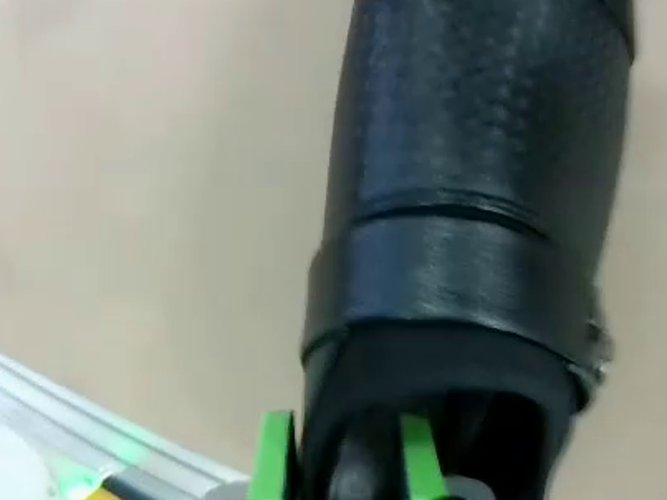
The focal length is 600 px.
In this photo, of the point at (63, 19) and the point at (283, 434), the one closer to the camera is the point at (283, 434).
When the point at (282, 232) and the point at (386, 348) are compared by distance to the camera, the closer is the point at (386, 348).
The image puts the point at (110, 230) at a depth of 10.5 in.
